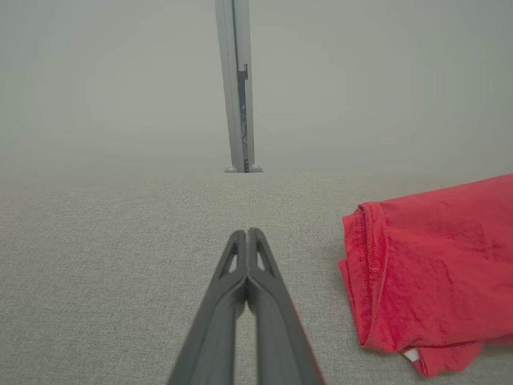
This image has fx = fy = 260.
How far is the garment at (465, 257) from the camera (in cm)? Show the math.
Actual size: about 13.2 cm
Endpoints: (453, 187), (481, 348)
Size in pixels = sqrt((481 - 453)^2 + (348 - 187)^2) = 163 px
Distance from the camera = focal length * actual size / size in pixels = 260 * 13.2 / 163 = 21.1 cm
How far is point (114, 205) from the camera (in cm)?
38.5
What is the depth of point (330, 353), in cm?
20.0
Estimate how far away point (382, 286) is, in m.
0.203
